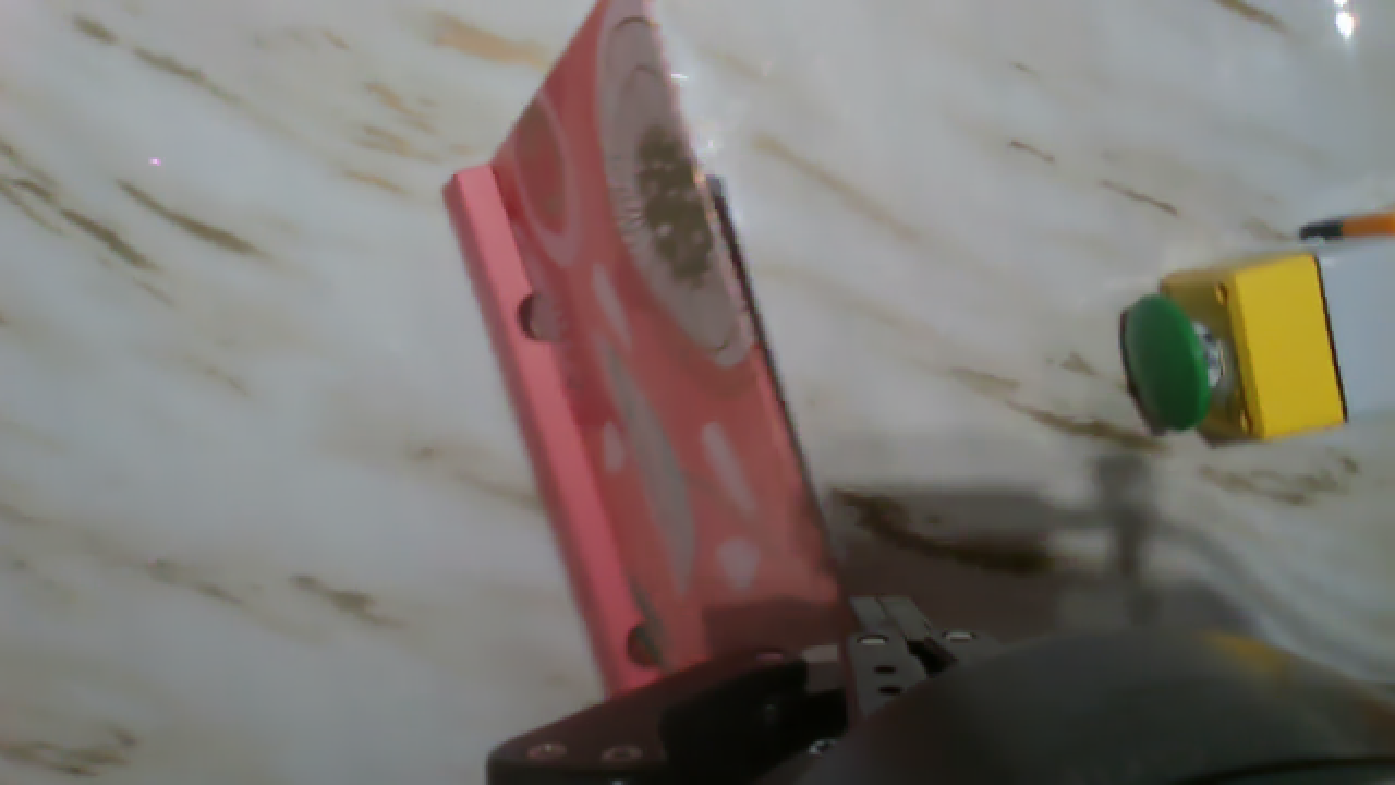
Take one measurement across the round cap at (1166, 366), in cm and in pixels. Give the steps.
Actual size: about 5.8 cm
Endpoints: (1156, 294), (1175, 428)
Size in pixels = sqrt((1175 - 1156)^2 + (428 - 294)^2) = 135 px
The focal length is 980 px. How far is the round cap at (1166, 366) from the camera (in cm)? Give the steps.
Distance = focal length * actual size / size in pixels = 980 * 5.8 / 135 = 42.1 cm
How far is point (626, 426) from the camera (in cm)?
36.9
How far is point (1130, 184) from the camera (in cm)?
44.5
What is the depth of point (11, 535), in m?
0.464
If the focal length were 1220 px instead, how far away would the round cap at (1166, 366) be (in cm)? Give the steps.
Distance = focal length * actual size / size in pixels = 1220 * 5.8 / 135 = 52.4 cm
